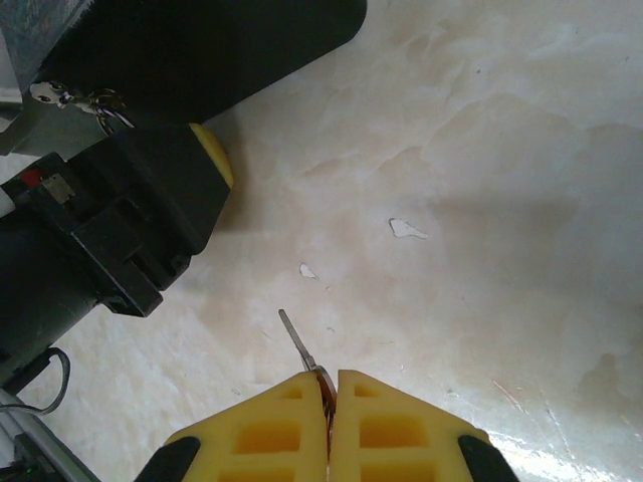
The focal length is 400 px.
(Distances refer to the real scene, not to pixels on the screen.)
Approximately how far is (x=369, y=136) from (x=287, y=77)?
0.059 m

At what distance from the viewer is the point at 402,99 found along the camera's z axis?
0.490 ft

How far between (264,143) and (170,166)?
51mm

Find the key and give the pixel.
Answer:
[298, 342]

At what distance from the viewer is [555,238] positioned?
11.7 cm

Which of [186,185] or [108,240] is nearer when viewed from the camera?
[108,240]

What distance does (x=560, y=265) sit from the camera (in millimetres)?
116

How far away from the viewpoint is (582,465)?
0.113m

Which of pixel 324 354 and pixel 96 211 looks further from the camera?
pixel 324 354

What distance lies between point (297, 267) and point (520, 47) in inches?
4.74

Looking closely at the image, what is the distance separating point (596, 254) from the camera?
0.362 feet

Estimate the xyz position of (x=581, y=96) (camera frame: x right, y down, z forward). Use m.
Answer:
(0.075, -0.043, 0.112)

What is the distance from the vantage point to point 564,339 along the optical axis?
11.6 cm

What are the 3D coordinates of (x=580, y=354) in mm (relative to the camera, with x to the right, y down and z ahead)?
(75, 32, 113)

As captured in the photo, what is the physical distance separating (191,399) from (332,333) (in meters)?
0.124

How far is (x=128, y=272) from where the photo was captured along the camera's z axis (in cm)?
14.6

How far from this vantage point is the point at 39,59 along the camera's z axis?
141mm
